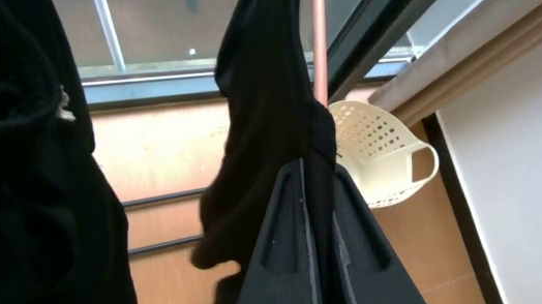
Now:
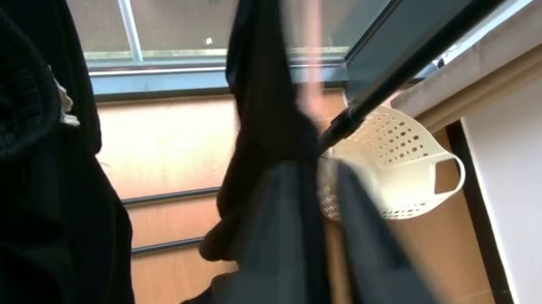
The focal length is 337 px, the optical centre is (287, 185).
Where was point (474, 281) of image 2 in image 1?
[457, 266]
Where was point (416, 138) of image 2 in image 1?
[392, 130]
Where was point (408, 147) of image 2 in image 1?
[385, 140]
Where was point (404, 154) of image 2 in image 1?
[383, 147]
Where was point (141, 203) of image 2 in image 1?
[131, 207]
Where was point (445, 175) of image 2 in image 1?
[421, 163]
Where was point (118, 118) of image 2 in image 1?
[105, 126]
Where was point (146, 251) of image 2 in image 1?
[139, 253]
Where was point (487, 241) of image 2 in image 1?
[468, 227]
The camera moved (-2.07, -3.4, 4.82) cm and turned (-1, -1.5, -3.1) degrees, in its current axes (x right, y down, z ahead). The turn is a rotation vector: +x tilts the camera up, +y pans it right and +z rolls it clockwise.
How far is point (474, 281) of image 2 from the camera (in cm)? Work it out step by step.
Same point in image 1: (457, 266)
Lens distortion: small
Corrected for the turn = (457, 266) rotated by (1, 1.5, 3.1) degrees = (463, 270)
Parallax in x = 463 − 474 = -11 px
Pixels from centre = 463 − 287 = 176 px
Depth = (focal length × move right − pixels from centre × move ahead) ÷ parallax = (337 × (-2.07) − 176 × 4.82) ÷ (-11) = (-697.59 − 848.32) ÷ (-11) = -1545.91 ÷ (-11) = 140.5 cm
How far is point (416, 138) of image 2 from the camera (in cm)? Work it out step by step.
Same point in image 1: (392, 130)
Lens distortion: small
Corrected for the turn = (392, 130) rotated by (1, 1.5, 3.1) degrees = (405, 130)
Parallax in x = 405 − 416 = -11 px
Pixels from centre = 405 − 287 = 118 px
Depth = (focal length × move right − pixels from centre × move ahead) ÷ parallax = (337 × (-2.07) − 118 × 4.82) ÷ (-11) = (-697.59 − 568.76) ÷ (-11) = -1266.35 ÷ (-11) = 115.1 cm
